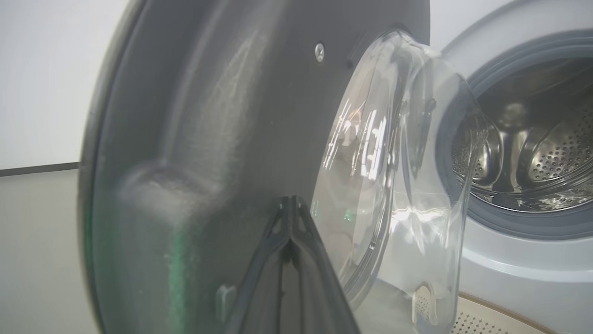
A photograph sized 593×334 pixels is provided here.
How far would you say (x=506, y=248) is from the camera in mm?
419

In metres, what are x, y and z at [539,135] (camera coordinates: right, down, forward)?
(0.624, -0.073, 0.555)

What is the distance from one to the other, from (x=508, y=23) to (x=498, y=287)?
47.6 cm

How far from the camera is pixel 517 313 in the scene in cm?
42.8

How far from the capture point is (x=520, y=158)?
0.60 metres

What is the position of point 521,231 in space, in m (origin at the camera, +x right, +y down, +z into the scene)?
(0.407, 0.123, 0.395)

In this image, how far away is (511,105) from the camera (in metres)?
0.57

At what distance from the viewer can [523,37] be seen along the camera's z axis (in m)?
0.30

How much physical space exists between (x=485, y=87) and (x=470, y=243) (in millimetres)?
305

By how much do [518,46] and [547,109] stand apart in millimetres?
377

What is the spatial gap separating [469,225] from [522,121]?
0.36m

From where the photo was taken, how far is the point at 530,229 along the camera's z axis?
0.39 meters

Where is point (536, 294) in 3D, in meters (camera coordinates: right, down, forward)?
(0.449, 0.244, 0.399)

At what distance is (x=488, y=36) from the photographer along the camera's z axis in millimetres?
321

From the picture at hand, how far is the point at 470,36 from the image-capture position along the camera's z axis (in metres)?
0.33

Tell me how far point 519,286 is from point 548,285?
4.5 cm

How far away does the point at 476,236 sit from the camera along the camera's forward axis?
0.44m
